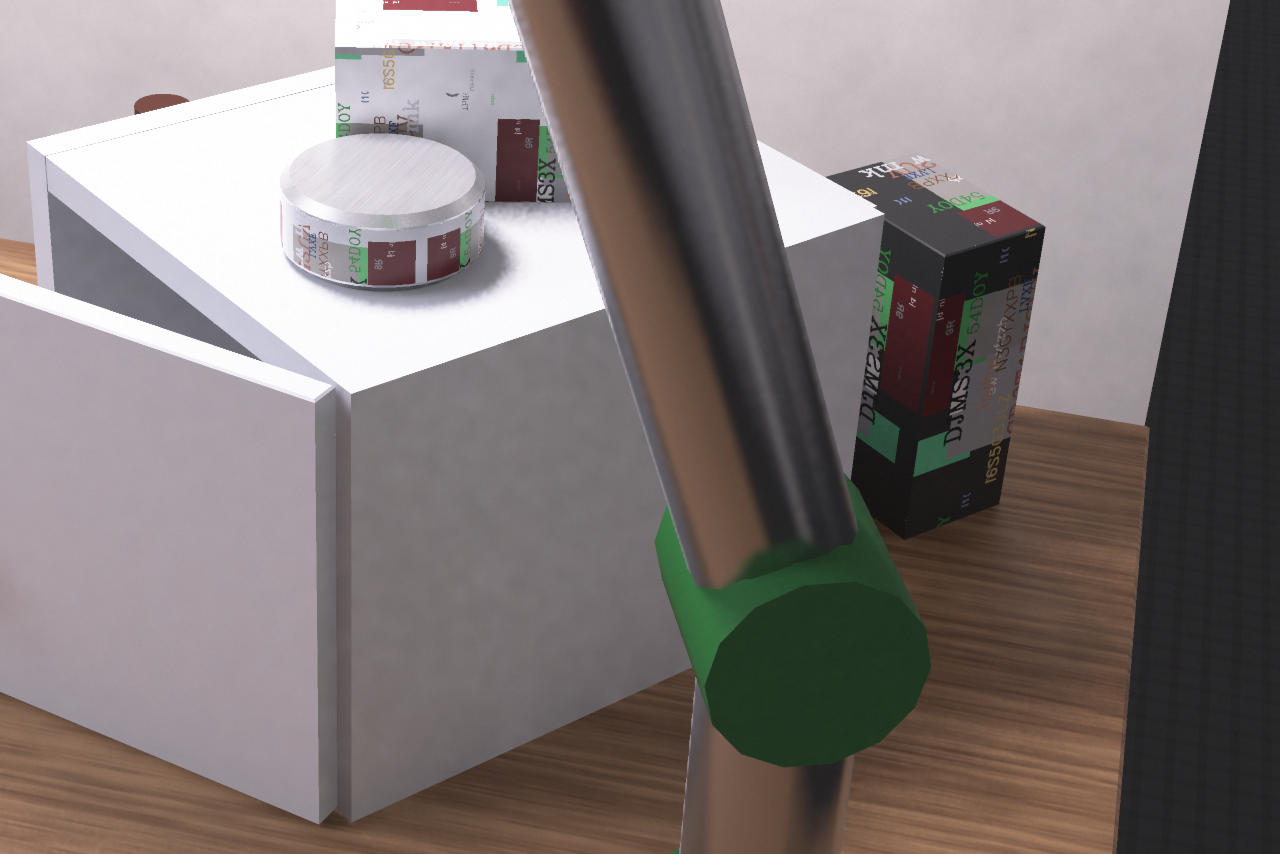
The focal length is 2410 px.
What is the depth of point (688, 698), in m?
1.114
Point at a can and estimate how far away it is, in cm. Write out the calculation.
Location: (382, 212)
Opposite edges: (280, 212), (484, 212)
Size in pixels = 484 - 280 = 204 px
Actual size ≈ 8.3 cm
Distance = focal length · actual size / size in pixels = 2410 · 8.3 / 204 = 98.1 cm
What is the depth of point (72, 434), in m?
0.983
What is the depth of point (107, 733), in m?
1.060
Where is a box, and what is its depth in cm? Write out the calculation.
Location: (940, 343)
Opposite edges: (931, 160), (962, 517)
Size in pixels = √((962 - 931)² + (517 - 160)²) = 358 px
Actual size ≈ 18.5 cm
Distance = focal length · actual size / size in pixels = 2410 · 18.5 / 358 = 124.5 cm
